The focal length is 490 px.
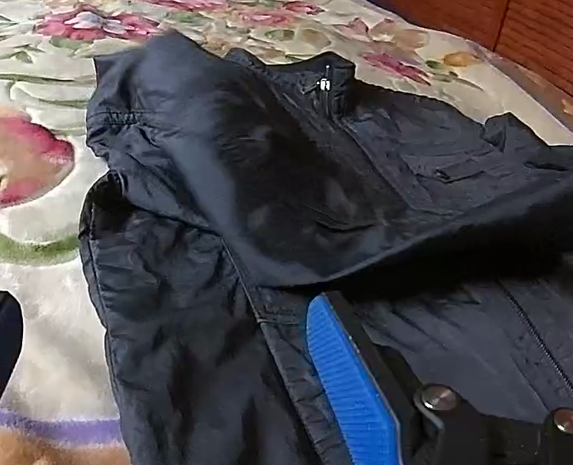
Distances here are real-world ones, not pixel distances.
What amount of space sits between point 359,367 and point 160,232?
0.219 metres

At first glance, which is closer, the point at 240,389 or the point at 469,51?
the point at 240,389

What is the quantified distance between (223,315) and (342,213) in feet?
0.401

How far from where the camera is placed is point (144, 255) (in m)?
0.268

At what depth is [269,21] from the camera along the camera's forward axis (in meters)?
0.904

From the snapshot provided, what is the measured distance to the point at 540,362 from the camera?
0.263 m

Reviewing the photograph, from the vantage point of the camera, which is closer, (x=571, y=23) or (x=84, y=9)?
(x=84, y=9)

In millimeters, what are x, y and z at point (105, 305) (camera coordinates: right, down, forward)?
(-85, 37, 223)

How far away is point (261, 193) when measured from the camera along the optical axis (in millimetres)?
296

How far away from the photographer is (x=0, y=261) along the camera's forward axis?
0.248 m

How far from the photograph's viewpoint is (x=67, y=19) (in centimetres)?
64.1

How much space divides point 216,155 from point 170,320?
0.115 m

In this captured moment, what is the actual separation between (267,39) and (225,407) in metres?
0.710

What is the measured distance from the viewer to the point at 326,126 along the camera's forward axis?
0.506 m

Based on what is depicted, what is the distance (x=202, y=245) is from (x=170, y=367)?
105mm

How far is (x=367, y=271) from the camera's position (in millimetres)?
301

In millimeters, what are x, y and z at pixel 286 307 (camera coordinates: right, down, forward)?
(1, 41, 270)

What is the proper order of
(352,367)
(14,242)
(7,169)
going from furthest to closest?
(7,169)
(14,242)
(352,367)

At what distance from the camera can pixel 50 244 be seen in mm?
271

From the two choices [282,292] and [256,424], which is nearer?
[256,424]

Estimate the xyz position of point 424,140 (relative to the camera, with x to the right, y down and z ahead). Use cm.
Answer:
(16.6, -10.3, 55.7)

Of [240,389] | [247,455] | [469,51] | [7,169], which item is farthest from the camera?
[469,51]

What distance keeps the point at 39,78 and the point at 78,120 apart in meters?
0.108
